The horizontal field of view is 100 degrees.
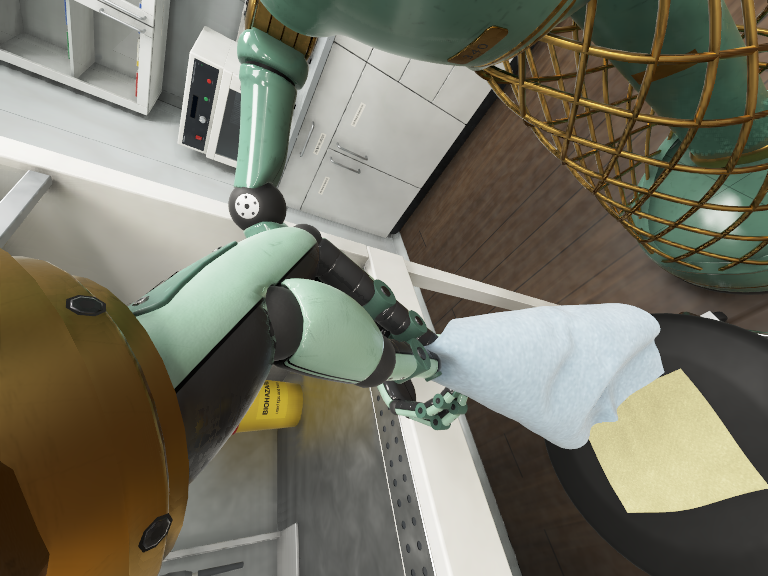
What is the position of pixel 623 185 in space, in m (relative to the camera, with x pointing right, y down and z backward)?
(0.380, -0.163, -0.513)

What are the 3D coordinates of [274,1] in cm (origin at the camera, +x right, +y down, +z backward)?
(-10.3, -26.8, -30.3)

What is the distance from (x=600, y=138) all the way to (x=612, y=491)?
115.1cm

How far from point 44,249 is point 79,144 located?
1.211m

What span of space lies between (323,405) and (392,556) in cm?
33.3

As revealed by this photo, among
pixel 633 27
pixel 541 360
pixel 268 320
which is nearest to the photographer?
pixel 268 320

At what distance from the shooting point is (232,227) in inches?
21.59

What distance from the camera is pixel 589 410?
7.26 inches

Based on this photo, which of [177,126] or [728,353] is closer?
[728,353]

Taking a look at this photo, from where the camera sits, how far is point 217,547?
68.9cm

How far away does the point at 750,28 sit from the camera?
0.343 metres

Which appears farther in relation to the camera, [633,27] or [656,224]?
[656,224]

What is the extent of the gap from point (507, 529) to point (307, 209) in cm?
170.4

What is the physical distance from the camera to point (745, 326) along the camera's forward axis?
763mm

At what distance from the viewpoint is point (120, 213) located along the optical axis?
1.606 feet

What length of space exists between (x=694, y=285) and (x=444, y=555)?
2.965 feet

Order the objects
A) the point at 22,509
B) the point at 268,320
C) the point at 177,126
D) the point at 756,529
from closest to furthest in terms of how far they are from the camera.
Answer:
the point at 22,509
the point at 268,320
the point at 756,529
the point at 177,126

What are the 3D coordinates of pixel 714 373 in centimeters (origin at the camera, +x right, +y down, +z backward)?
(41.2, 10.7, -40.3)

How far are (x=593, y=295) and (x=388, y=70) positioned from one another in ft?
3.949

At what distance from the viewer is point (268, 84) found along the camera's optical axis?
14.90 inches

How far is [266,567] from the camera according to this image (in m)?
0.754

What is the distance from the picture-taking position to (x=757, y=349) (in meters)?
0.383
